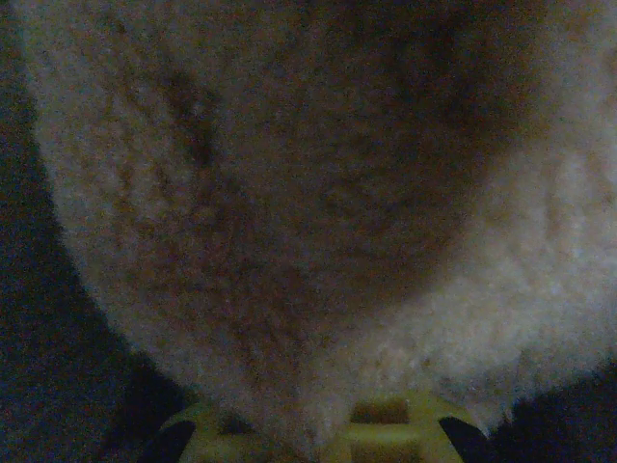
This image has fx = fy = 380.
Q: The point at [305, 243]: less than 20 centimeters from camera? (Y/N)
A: Y
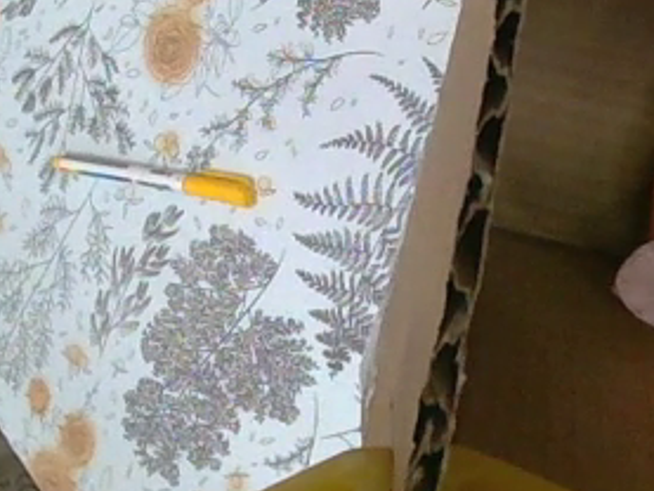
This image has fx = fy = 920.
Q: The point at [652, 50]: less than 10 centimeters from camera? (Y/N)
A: N
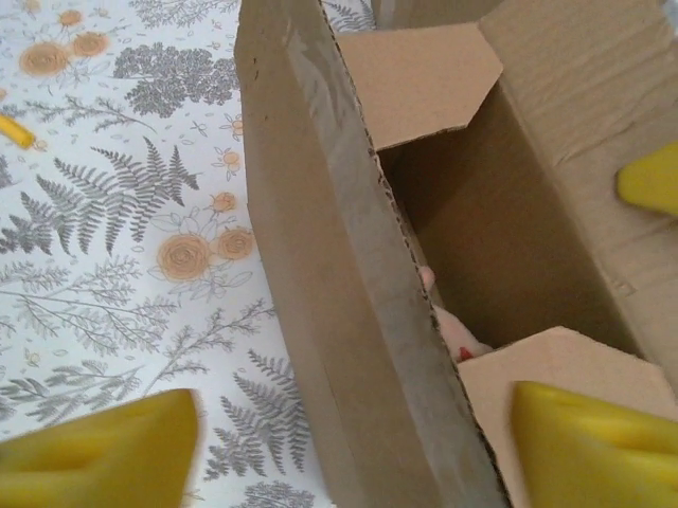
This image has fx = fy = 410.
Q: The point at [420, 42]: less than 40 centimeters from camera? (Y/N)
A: Y
